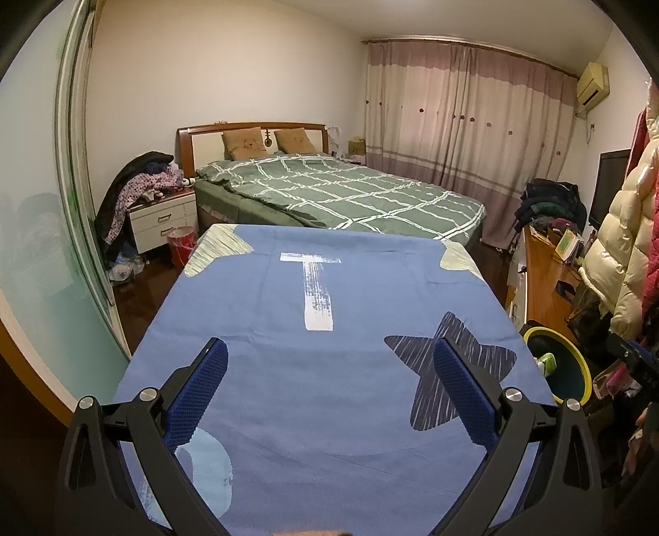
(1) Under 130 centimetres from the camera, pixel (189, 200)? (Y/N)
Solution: N
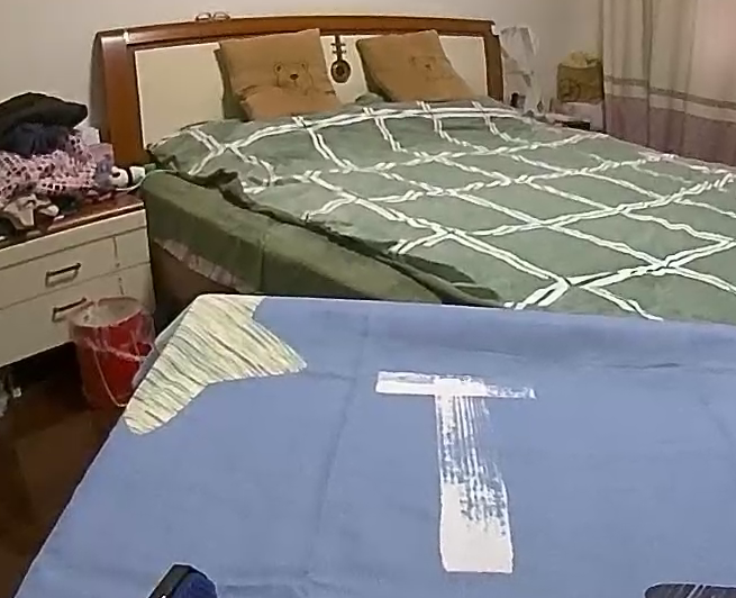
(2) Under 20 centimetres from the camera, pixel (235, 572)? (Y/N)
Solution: N
